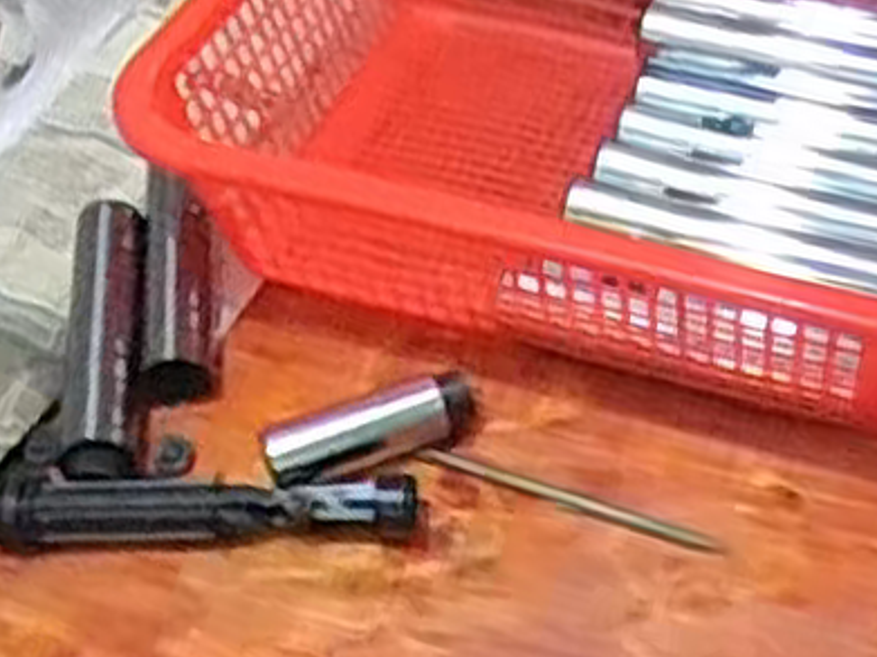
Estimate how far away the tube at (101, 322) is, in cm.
59.5
